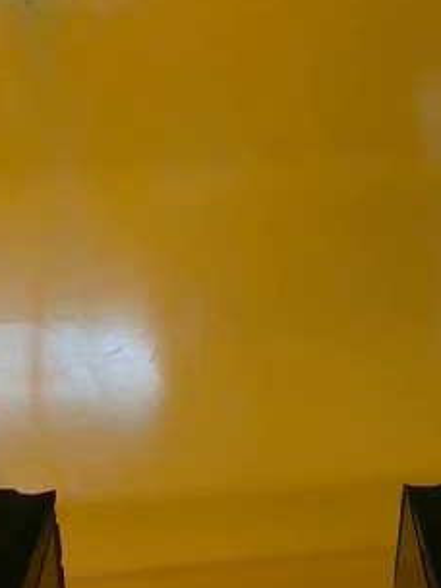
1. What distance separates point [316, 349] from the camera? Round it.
~11 in
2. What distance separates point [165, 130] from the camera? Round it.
~9 in
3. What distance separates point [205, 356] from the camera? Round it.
~11 in
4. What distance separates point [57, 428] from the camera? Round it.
~12 in
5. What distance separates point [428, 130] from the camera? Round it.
~9 in
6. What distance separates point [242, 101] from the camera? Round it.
~9 in
